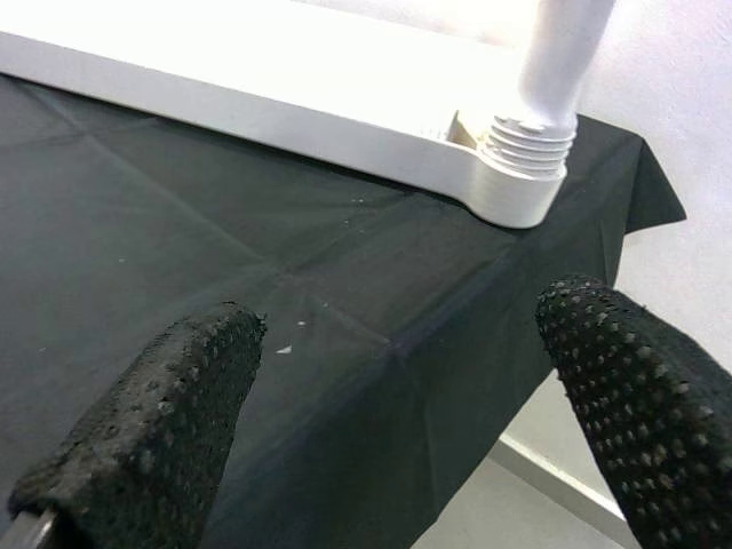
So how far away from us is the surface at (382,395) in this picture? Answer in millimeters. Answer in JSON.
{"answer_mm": 219}
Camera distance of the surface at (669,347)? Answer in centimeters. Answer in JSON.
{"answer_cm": 7.1}
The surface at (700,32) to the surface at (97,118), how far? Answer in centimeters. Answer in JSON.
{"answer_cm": 58.3}
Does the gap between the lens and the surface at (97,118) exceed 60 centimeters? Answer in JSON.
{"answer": false}
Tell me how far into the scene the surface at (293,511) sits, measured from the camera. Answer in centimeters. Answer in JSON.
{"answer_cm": 18.7}
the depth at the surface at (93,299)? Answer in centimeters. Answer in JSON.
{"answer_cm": 22.1}
